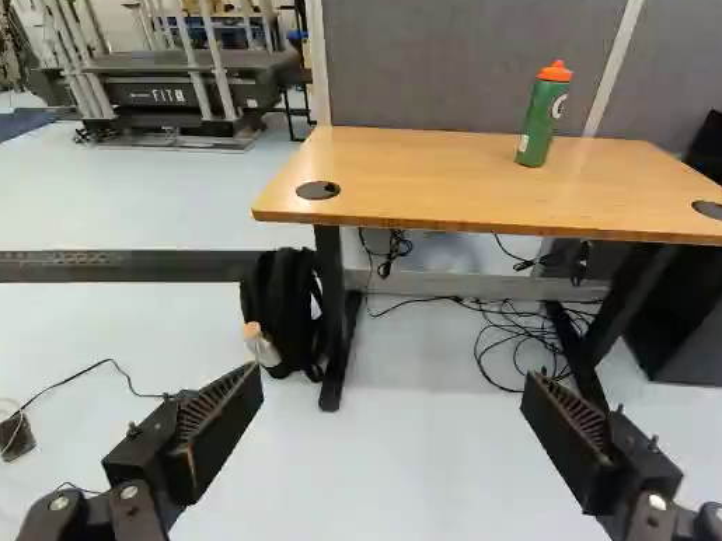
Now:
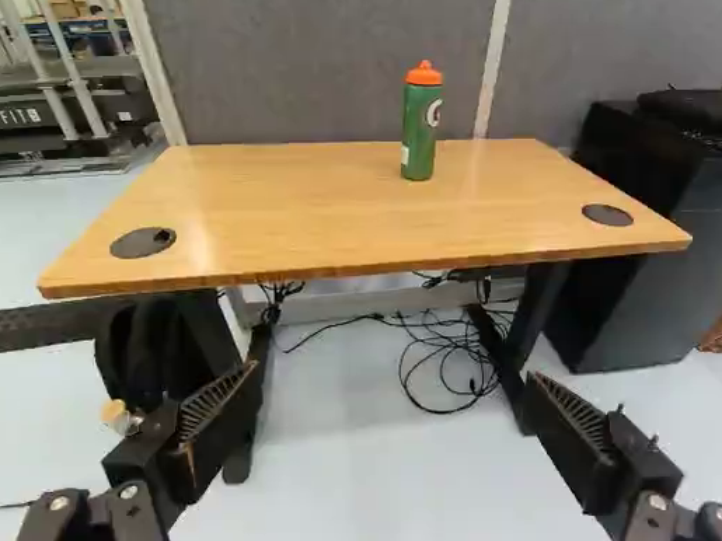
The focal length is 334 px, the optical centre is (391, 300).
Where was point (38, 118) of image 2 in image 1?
[183, 98]
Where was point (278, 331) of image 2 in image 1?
[368, 297]
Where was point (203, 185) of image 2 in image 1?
[351, 156]
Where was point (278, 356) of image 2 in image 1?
[367, 318]
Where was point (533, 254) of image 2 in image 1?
[640, 233]
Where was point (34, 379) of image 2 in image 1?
[174, 305]
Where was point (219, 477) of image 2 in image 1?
[314, 403]
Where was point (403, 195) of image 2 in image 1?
[517, 176]
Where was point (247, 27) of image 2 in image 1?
[398, 28]
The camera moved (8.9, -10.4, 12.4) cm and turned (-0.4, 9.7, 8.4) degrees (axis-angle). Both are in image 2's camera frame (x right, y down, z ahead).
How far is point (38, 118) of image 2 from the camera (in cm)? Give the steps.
In image 1: (183, 98)
Lens distortion: too large to triangulate
Depth ≈ 215.7 cm
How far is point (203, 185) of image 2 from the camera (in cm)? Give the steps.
In image 1: (351, 156)
Lens distortion: small
Without the rotation = (351, 156) rotated by (0.4, -9.7, -8.4) degrees = (270, 159)
Parallax in x = 270 − 203 = 67 px
Pixels from centre = 270 − 391 = -121 px
Depth = (focal length × move right − pixels from centre × move ahead) ÷ parallax = (334 × 8.9 − (-121) × 12.4) ÷ 67 = (2972.6 − (-1500.4)) ÷ 67 = 4473 ÷ 67 = 66.8 cm
